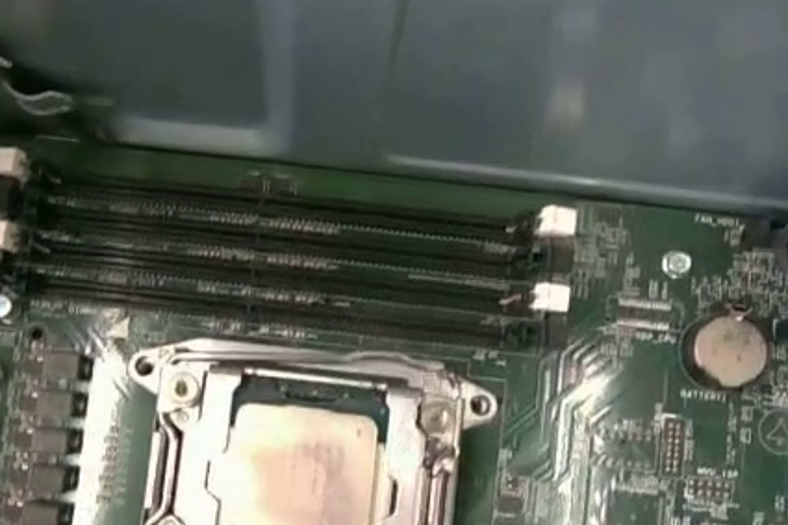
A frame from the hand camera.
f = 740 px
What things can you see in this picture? I can see a green motherboard with a CPU in a metal socket, long dark memory slots with white clips, a coin battery, and a blue-grey surface behind the board.
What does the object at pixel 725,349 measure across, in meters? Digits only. 0.021
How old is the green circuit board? The photo can't show how old the board is.
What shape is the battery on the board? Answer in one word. Round
